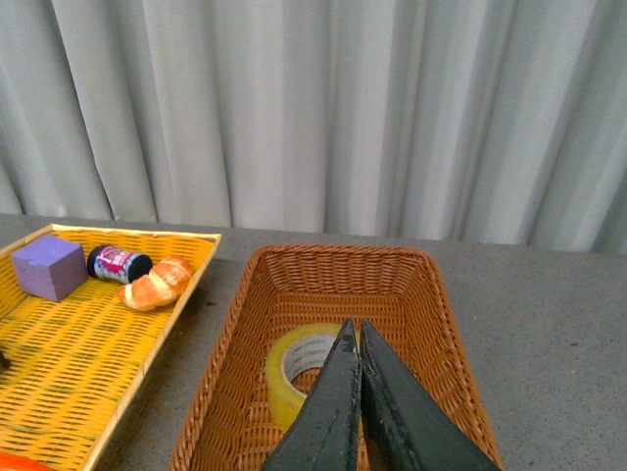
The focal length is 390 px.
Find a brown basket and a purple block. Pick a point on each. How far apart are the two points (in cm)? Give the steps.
Brown basket: at (292, 285), depth ≈ 54.0 cm
Purple block: at (51, 269), depth ≈ 49.5 cm
Difference across the image ≈ 30.7 cm
Depth difference = 54.0 - 49.5 = 4.5 cm
Straight-line distance = sqrt(difference across the image^2 + depth difference^2) = sqrt(30.7^2 + 4.5^2) = 31.0 cm
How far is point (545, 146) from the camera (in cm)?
59.1
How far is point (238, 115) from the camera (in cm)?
63.3
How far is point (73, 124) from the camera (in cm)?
64.1
